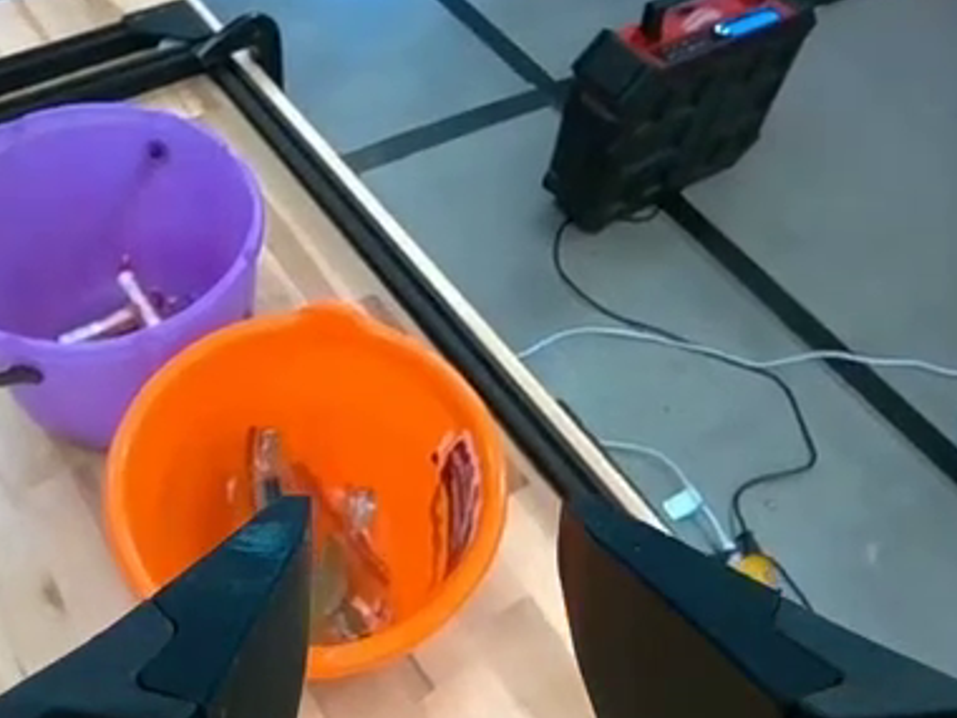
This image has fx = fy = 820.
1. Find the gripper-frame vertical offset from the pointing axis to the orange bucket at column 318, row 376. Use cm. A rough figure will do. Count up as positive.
-8
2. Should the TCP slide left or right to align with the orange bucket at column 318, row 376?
left
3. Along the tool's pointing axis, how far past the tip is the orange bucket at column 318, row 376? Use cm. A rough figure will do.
29
